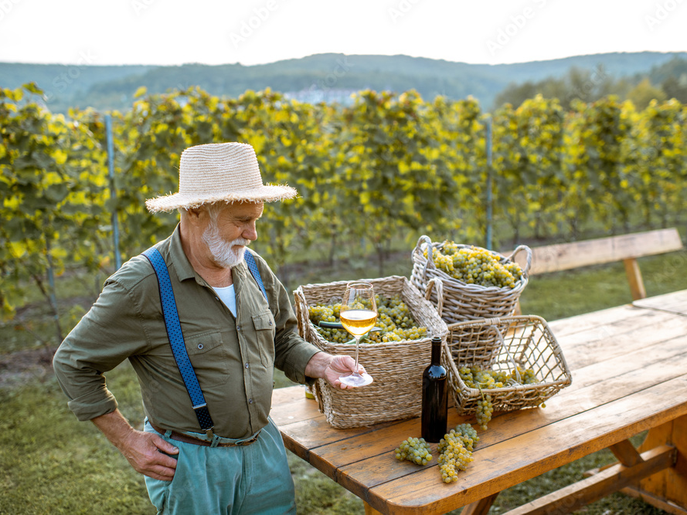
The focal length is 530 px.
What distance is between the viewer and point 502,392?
5.76 ft

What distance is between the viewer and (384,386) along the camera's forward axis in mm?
1731

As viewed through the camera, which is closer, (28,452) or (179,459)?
(179,459)

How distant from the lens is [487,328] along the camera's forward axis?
194 cm

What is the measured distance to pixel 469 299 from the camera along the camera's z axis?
1.95 metres

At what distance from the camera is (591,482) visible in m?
2.46

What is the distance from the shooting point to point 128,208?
4.49 m

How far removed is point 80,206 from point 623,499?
4.18 m

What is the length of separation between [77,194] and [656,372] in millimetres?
4229

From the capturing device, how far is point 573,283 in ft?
21.8

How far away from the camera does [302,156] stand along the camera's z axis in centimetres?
554

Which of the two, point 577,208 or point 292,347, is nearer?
point 292,347

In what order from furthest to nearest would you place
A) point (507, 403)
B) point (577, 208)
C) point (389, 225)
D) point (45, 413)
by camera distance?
point (577, 208) → point (389, 225) → point (45, 413) → point (507, 403)

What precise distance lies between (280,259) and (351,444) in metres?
4.20

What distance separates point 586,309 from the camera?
5540mm

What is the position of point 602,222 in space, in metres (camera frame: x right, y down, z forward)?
(5.03, -0.68, 10.23)

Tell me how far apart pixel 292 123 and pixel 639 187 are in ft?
20.1

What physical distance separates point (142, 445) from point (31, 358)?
11.6 feet

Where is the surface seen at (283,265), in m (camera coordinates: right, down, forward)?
(-0.67, 0.09, 5.99)

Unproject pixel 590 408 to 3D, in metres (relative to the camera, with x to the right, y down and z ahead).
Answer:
(0.89, 0.55, 1.91)

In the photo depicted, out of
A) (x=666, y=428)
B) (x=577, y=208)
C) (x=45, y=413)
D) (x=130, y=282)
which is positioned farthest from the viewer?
(x=577, y=208)

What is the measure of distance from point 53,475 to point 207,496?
72.9 inches

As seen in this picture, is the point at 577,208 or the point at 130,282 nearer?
the point at 130,282
